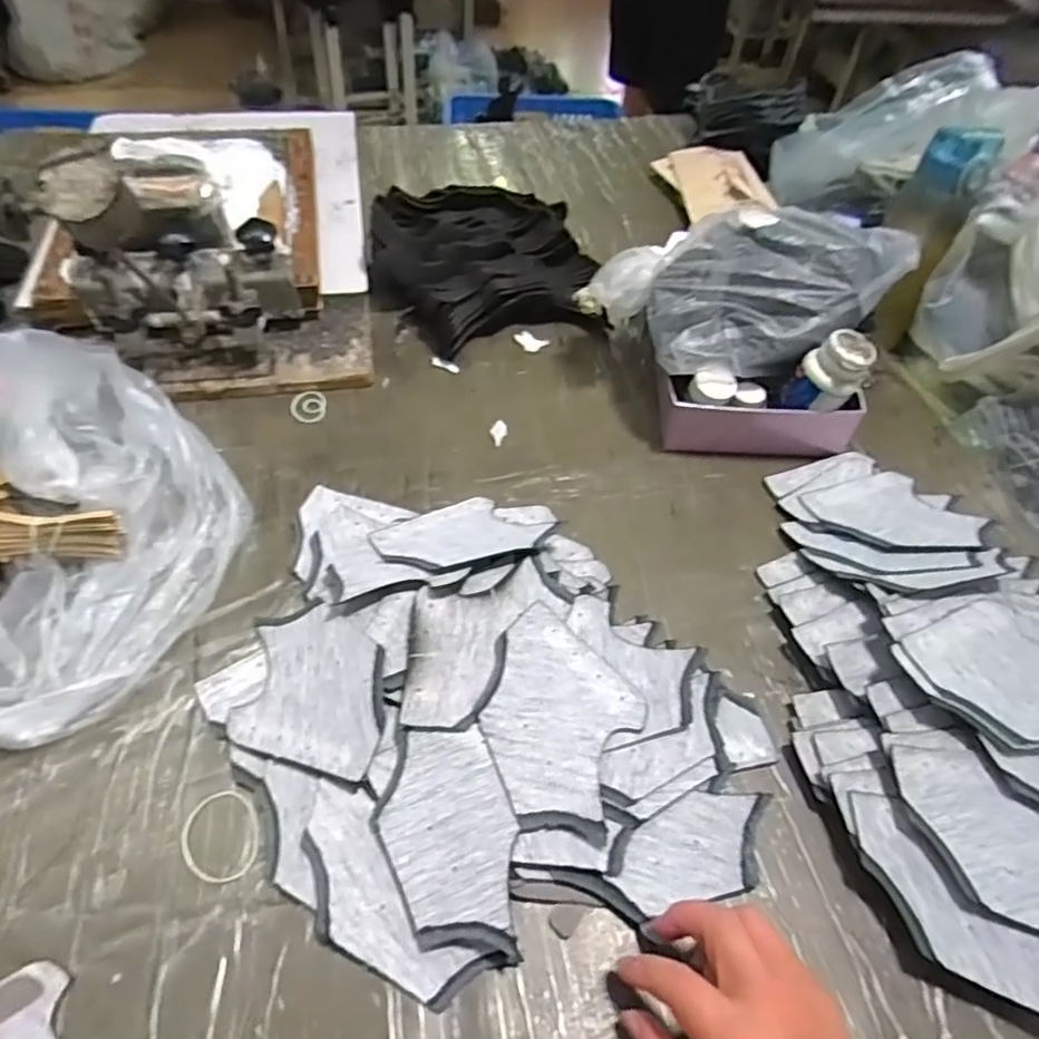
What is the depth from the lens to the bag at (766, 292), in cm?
60.5
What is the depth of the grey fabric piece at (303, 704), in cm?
47.2
